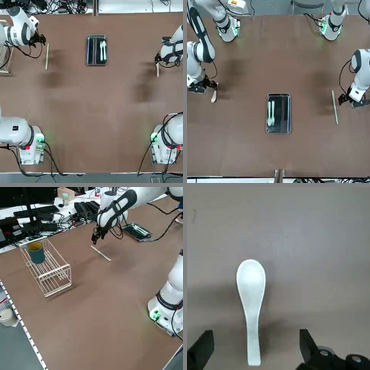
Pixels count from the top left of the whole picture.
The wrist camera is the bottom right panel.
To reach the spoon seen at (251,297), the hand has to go left.
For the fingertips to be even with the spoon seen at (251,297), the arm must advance 3.5 cm.
